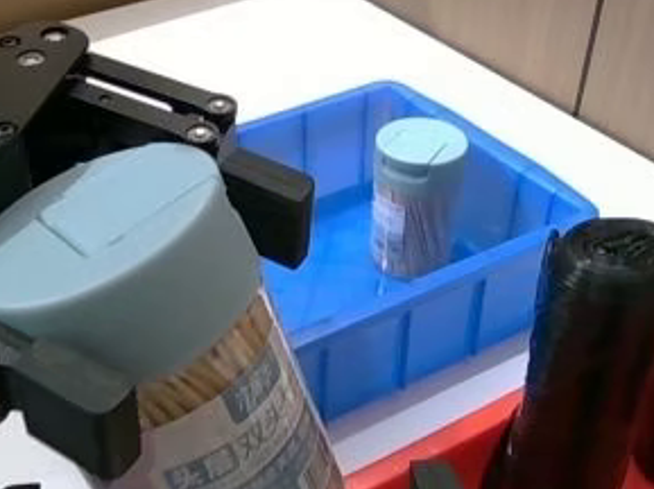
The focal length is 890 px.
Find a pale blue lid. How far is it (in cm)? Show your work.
Pixel: (127, 263)
Opposite edges: (5, 322), (238, 218)
Span in the image = sqrt((238 - 5)^2 + (322 - 218)^2) = 255 px
Physical span ≈ 4.3 cm
Distance = focal length * physical span / span in the image = 890 * 4.3 / 255 = 15.0 cm
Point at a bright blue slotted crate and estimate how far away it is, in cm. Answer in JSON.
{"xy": [369, 331], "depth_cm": 41.0}
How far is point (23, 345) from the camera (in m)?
0.138
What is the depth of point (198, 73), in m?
0.733
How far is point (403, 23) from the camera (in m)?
0.788
